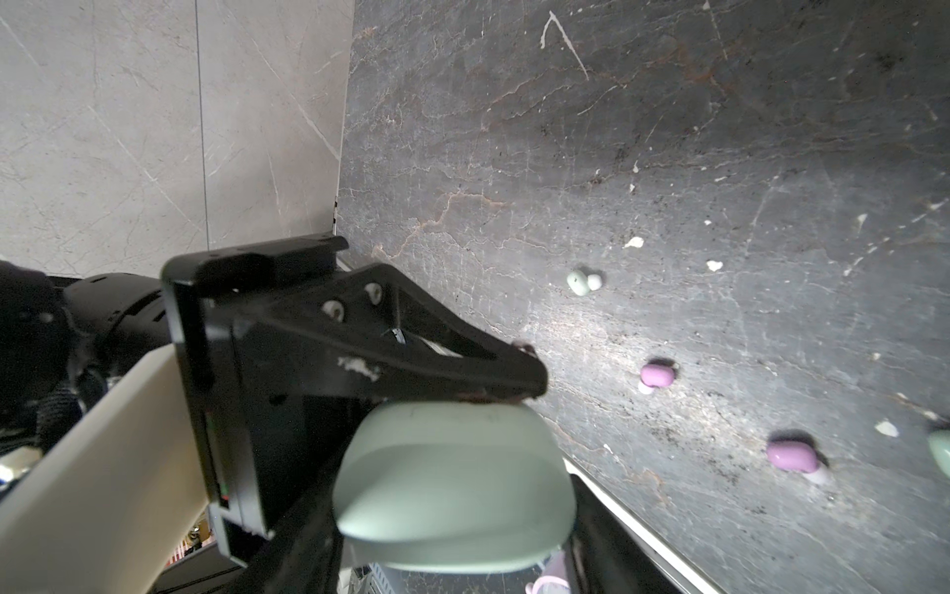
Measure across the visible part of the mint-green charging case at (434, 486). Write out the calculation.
True size ≈ 5.6 cm
Edges: (334, 484), (572, 491)
Size in pixels = sqrt((572 - 334)^2 + (491 - 484)^2) = 238 px
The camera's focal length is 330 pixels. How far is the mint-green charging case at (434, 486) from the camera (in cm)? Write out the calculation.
Distance = focal length * true size / size in pixels = 330 * 5.6 / 238 = 7.8 cm
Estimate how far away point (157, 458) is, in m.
0.086
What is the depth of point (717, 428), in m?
0.231
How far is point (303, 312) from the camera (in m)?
0.087
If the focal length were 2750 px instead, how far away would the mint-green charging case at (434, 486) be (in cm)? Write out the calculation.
Distance = focal length * true size / size in pixels = 2750 * 5.6 / 238 = 64.7 cm
